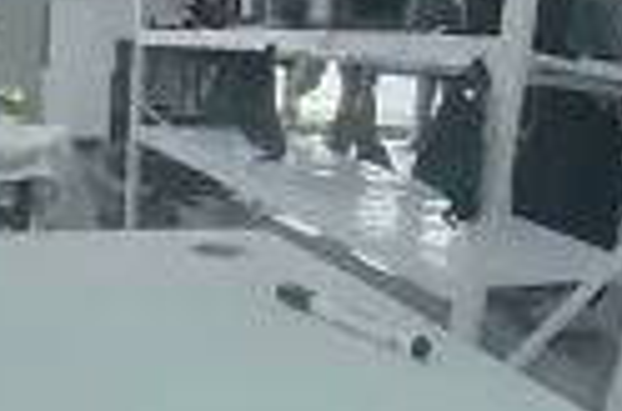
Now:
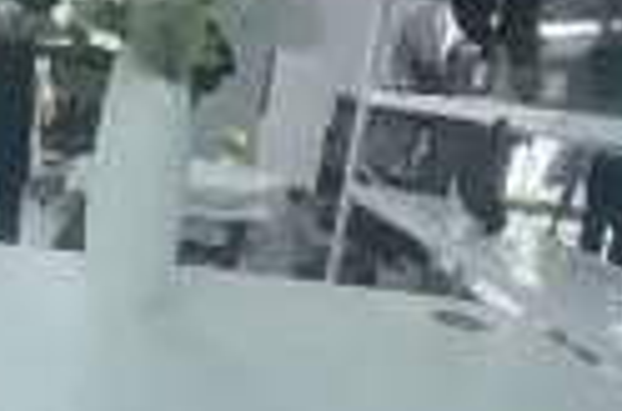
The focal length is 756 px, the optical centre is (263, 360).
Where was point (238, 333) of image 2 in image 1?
out of view
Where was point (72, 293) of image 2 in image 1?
out of view
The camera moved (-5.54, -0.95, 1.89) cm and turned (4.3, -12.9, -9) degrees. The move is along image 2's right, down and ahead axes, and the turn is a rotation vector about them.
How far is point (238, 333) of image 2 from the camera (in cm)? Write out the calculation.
Same point in image 1: out of view, so can't triangulate
Estimated depth ≈ 56.9 cm
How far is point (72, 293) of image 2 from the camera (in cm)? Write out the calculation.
Same point in image 1: out of view, so can't triangulate
Estimated depth ≈ 59.6 cm
